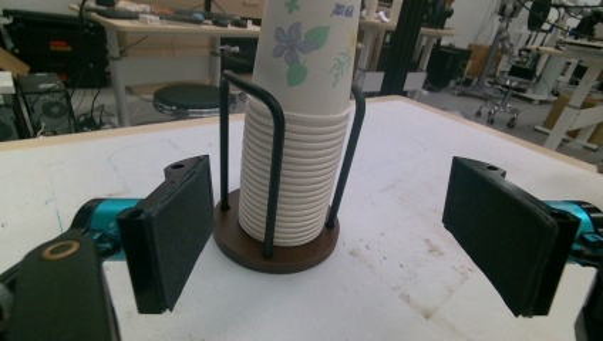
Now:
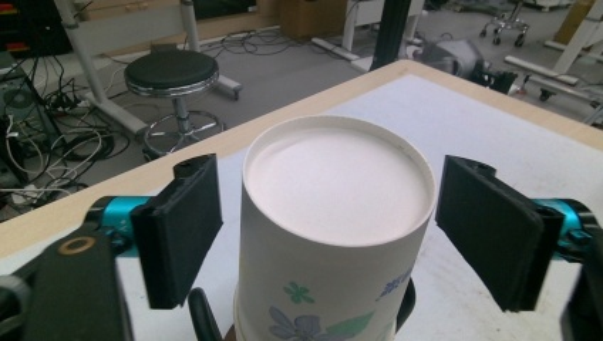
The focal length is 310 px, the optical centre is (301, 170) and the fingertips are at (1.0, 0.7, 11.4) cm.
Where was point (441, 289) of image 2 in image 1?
[403, 204]
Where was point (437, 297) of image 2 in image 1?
[399, 209]
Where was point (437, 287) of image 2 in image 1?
[400, 203]
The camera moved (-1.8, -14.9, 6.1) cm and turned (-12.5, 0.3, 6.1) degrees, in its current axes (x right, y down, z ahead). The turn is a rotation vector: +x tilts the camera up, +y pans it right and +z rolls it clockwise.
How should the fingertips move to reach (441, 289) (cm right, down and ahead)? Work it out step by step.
In image 1: (403, 204)
Lens distortion: small
Without the rotation = (403, 204) rotated by (12.5, -0.3, -6.1) degrees = (401, 125)
Shift in y = 125 − 289 = -164 px
Pixels from centre = 125 − 170 = -45 px
Depth = (focal length × move down − pixels from centre × move ahead) / shift = (310 × (-14.9) − (-45) × 6.1) / (-164) = (-4619 − (-274.5)) / (-164) = -4344.5 / (-164) = 26.5 cm
Right of the camera ≈ 12.1 cm
Down from the camera ≈ 10.3 cm
From the fingertips = (right, down, depth) − fingertips = (12.1, 10.3, 26.5) − (1.0, 0.7, 11.4) = (11.1, 9.6, 15.1) cm
If I closed now, would that point be between the fingertips? no
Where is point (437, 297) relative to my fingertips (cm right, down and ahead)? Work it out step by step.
In image 1: (399, 209)
Lens distortion: small
Without the rotation = (399, 209) rotated by (12.5, -0.3, -6.1) degrees = (397, 131)
Shift in y = 131 − 297 = -166 px
Pixels from centre = 131 − 170 = -39 px
Depth = (focal length × move down − pixels from centre × move ahead) / shift = (310 × (-14.9) − (-39) × 6.1) / (-166) = (-4619 − (-237.9)) / (-166) = -4381.1 / (-166) = 26.4 cm
Right of the camera ≈ 11.7 cm
Down from the camera ≈ 11.0 cm
From the fingertips = (right, down, depth) − fingertips = (11.7, 11.0, 26.4) − (1.0, 0.7, 11.4) = (10.7, 10.3, 15.0) cm
If I closed now, would that point be between the fingertips? no
